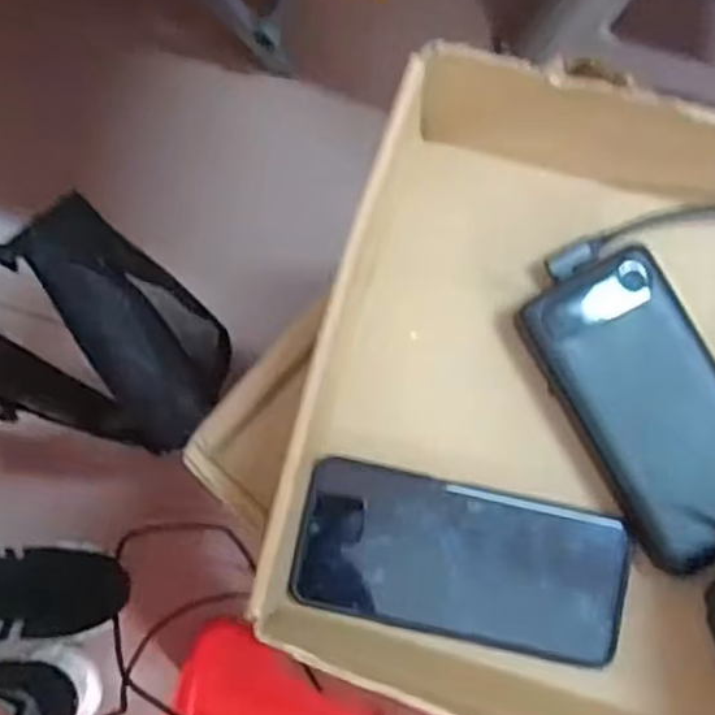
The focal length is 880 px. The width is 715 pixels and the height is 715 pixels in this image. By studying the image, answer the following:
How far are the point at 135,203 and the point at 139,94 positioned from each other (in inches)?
4.53

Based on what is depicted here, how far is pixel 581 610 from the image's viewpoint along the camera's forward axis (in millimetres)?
437

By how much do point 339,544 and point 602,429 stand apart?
0.142 metres

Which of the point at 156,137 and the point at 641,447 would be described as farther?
the point at 156,137

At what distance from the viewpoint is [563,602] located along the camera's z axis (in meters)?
0.436

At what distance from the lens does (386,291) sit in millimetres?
470

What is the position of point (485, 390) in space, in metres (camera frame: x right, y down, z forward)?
(0.067, 0.019, 0.473)

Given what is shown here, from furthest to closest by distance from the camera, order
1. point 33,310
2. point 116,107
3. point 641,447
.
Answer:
1. point 116,107
2. point 33,310
3. point 641,447

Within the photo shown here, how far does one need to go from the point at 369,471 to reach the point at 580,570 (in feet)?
0.378

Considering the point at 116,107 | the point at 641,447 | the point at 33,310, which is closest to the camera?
the point at 641,447

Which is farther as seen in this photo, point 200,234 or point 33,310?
point 200,234

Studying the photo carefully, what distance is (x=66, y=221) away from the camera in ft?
2.121

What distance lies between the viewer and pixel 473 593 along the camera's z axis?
43.4cm

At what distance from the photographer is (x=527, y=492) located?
18.25 inches

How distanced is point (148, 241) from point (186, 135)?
123mm

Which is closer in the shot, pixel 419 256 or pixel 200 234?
pixel 419 256

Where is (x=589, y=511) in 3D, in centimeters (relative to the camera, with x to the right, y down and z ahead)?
(11.7, 8.0, 45.7)

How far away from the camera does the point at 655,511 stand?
1.445 feet

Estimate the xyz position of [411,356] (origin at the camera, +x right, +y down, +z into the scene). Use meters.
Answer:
(0.027, 0.001, 0.470)

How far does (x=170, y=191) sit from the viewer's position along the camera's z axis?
38.27 inches

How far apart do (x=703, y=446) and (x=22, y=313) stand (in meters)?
0.436

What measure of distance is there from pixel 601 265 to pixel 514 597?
0.172 m

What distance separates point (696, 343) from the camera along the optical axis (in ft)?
1.482
